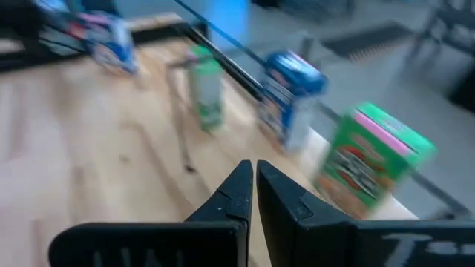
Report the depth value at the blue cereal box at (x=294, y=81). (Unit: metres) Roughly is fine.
0.27 m
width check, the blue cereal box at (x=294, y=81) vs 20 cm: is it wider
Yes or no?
No
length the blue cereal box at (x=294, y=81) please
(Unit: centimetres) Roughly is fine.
11 cm
